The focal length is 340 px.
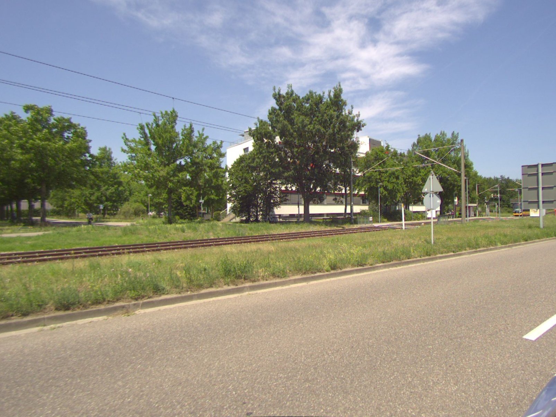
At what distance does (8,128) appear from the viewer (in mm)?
32797

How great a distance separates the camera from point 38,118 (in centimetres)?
3482

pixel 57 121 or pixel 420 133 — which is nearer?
pixel 57 121

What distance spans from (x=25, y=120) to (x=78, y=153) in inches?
214

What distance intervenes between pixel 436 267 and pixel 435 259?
140 cm

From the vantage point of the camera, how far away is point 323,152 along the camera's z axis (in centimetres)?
3191

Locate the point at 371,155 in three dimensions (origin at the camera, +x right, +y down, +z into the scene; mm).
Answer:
(12538, -6759, 45646)

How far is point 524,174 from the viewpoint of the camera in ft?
83.1

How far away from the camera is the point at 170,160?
33.7 m

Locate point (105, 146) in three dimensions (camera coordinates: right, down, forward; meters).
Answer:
(-32.83, -11.42, 66.70)

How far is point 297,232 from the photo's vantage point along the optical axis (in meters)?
26.1

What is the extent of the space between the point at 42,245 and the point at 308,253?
13347 mm

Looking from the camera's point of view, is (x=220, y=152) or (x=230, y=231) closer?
(x=230, y=231)

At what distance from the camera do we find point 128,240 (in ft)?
61.7

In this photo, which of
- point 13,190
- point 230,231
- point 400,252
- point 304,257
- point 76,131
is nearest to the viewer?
point 304,257

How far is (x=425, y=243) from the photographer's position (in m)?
12.1

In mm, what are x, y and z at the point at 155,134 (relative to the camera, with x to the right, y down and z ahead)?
(-10869, -6328, 30868)

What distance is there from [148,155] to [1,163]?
17684mm

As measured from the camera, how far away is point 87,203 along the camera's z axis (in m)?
72.1

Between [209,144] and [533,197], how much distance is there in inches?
1101

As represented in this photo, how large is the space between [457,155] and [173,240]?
56193 mm

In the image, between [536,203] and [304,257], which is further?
[536,203]

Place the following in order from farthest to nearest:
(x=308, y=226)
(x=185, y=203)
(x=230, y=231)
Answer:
(x=185, y=203)
(x=308, y=226)
(x=230, y=231)
